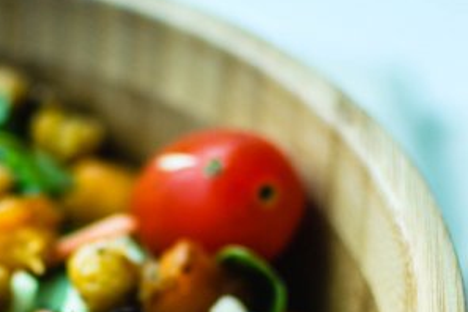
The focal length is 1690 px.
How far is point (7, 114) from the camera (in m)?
0.285
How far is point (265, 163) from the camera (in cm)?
25.1
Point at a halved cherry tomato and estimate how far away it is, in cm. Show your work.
Pixel: (219, 194)
Opposite edges: (134, 193), (304, 196)
Apparent size = sqrt((304 - 134)^2 + (196 - 193)^2) = 170 px
True size: about 2.6 cm
Depth = focal length * true size / apparent size = 1690 * 2.6 / 170 = 25.8 cm
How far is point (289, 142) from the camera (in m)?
0.259
